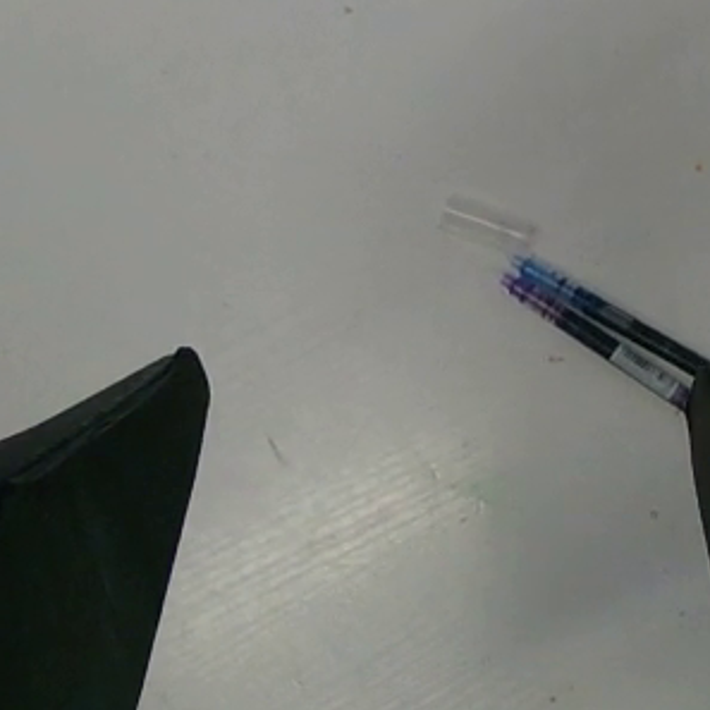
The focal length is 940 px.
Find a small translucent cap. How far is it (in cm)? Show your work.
Location: (469, 218)
Edge pixels: (446, 210), (529, 241)
Apparent size = √((529 − 446)² + (241 − 210)²) = 89 px
Real size ≈ 4.0 cm
Depth = focal length × real size ÷ apparent size = 940 × 4.0 ÷ 89 = 42.2 cm
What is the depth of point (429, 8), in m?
0.447
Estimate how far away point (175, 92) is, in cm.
44.7
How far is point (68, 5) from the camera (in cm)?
46.3
